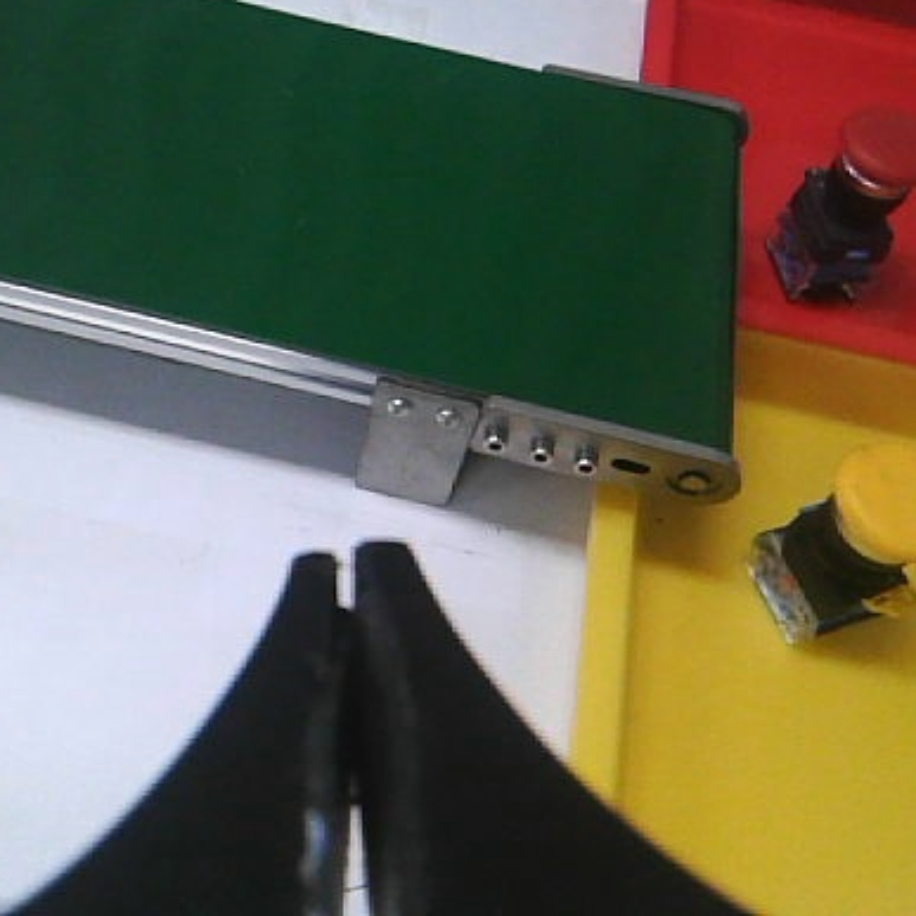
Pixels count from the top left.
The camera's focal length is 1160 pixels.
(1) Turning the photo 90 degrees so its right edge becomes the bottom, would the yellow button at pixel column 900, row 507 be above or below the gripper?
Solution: below
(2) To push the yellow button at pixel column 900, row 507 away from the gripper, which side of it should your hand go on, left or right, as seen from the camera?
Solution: left
